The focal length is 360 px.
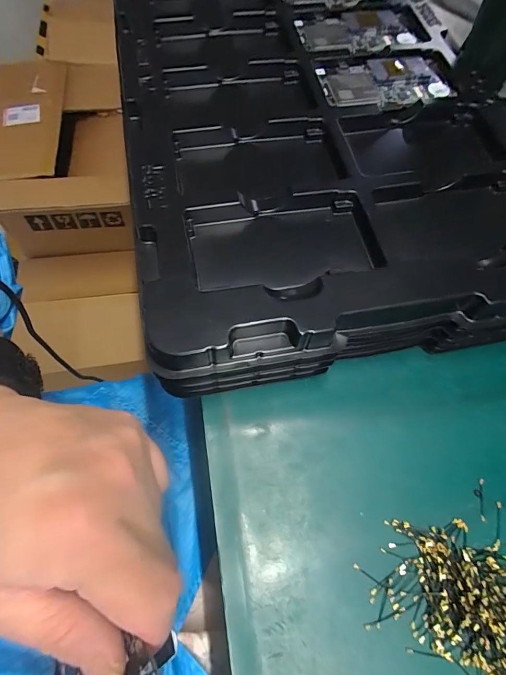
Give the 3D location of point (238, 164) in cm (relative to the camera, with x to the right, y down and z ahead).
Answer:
(-1.3, -15.3, 31.4)

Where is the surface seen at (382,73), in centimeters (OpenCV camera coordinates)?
(12.5, -25.4, 34.1)

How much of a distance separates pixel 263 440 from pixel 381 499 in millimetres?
88

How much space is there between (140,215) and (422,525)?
28.4cm

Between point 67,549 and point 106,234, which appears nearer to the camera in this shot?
point 67,549

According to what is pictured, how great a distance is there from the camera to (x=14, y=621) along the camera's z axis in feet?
0.345

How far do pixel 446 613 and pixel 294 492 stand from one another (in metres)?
0.111

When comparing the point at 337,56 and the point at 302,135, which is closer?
the point at 302,135

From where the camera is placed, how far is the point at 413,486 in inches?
9.58

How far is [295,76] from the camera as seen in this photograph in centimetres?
34.5

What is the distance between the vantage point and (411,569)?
0.223m

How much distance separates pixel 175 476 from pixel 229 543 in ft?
0.645

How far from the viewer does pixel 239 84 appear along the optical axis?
1.127ft

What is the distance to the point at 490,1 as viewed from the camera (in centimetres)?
34.0

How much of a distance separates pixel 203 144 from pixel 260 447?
250 mm

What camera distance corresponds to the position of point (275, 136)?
0.309 meters

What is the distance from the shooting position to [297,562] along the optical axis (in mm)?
222

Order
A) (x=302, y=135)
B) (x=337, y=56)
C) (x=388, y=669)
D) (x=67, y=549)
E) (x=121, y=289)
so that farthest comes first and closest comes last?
(x=121, y=289) > (x=337, y=56) > (x=302, y=135) > (x=388, y=669) > (x=67, y=549)

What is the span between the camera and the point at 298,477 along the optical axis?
24.3 centimetres

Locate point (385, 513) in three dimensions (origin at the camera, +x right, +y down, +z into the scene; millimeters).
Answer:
(88, 116, 236)

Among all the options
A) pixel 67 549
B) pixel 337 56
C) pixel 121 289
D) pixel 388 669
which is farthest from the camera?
pixel 121 289

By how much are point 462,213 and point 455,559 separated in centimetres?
26.2
